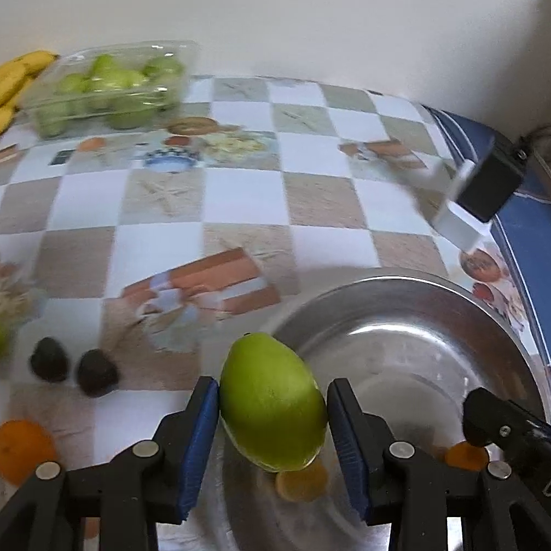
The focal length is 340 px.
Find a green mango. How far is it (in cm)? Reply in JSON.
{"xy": [272, 407], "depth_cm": 10.3}
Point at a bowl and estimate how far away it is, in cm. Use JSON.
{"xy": [510, 344], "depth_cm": 19.5}
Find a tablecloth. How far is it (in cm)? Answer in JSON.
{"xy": [165, 197], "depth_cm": 24.9}
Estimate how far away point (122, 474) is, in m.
0.063
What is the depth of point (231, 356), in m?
0.119
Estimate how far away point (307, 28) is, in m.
0.312
